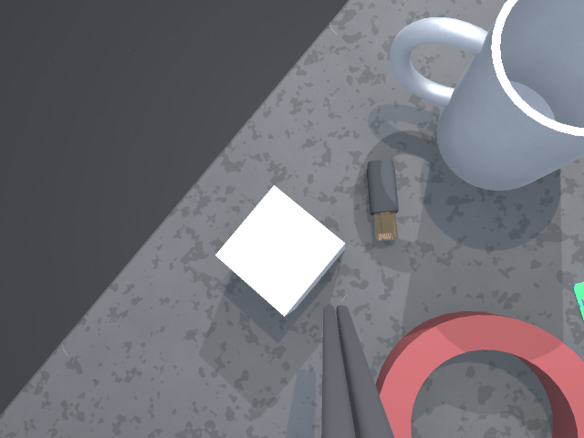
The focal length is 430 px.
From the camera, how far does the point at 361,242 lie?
24.5 centimetres

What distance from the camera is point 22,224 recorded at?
1.24 m

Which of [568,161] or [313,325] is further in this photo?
[313,325]

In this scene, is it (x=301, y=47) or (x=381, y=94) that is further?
(x=301, y=47)

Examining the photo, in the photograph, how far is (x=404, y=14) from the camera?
26.1 cm

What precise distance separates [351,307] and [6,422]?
0.716 feet

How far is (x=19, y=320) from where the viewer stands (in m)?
1.20

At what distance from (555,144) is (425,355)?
113mm

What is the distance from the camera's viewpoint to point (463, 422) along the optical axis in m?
0.23

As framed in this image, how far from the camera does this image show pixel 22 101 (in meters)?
1.29

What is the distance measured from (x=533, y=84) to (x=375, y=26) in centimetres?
9.7

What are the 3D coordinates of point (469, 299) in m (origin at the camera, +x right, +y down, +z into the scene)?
(0.098, 0.045, 0.234)

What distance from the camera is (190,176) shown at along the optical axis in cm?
119.6

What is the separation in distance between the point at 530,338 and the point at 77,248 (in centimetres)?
123.7

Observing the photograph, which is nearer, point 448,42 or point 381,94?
point 448,42

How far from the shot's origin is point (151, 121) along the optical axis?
1.23 m

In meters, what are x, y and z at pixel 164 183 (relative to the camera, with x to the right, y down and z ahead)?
(-0.360, -0.099, 1.203)
